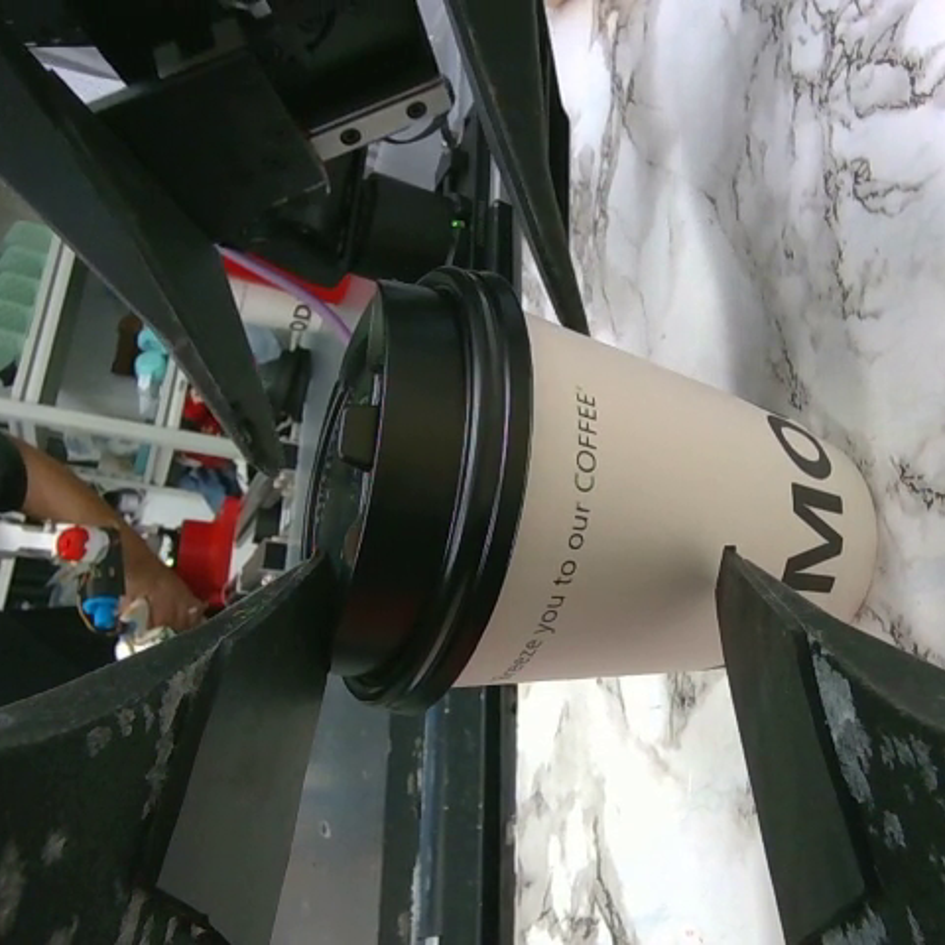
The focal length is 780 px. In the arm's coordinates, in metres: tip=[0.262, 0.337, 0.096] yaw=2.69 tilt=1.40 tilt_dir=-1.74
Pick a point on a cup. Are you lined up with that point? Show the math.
Cup: pixel (530, 493)
Where the gripper would land if it went straight down: (528, 578)
Error right in the image ≈ 0.024 m
Error up in the image ≈ 0.008 m
Image right, in the arm's axes = (cos(yaw), sin(yaw)) = (cos(2.69), sin(2.69)) = (-0.900, 0.436)
Image up, in the arm's axes = (-sin(yaw), cos(yaw)) = (-0.436, -0.900)
Move = error right × image right + error up × image up = 0.024 × (-0.900, 0.436) + 0.008 × (-0.436, -0.900) = (-0.025, 0.003) m
Goal = tip + move = (0.262, 0.337) + (-0.025, 0.003) = (0.237, 0.340) m
Length of the move = √((-0.025)² + 0.003²) = 0.025 m
Lined up (within 0.02 m)? 0.025 ≥ 0.02, so no
